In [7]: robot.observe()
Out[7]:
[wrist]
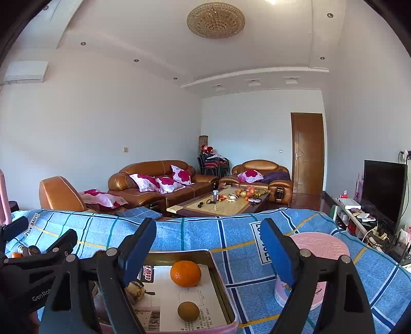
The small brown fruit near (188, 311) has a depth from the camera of 0.13 meters.
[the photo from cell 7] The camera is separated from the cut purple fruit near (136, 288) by 0.16 meters.
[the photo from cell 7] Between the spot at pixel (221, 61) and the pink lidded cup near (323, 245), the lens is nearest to the pink lidded cup near (323, 245).
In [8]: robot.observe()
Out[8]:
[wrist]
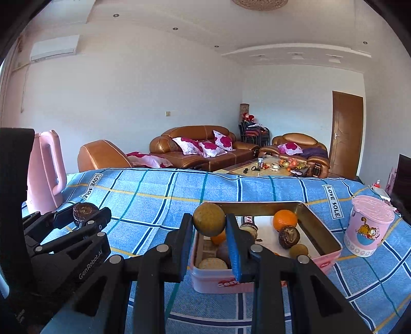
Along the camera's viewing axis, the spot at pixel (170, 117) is 2.64 meters out.
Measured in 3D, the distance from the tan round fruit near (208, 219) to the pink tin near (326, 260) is 0.16 meters.
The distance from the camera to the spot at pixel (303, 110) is 3.20 meters.
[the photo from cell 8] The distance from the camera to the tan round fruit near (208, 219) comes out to 0.11 meters.
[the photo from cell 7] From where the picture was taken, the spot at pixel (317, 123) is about 3.18 meters away.
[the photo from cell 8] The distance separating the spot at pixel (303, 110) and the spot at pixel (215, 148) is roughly 2.65 meters.
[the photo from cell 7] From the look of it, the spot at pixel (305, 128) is 3.35 meters from the camera.
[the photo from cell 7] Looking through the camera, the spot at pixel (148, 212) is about 1.38 meters away.
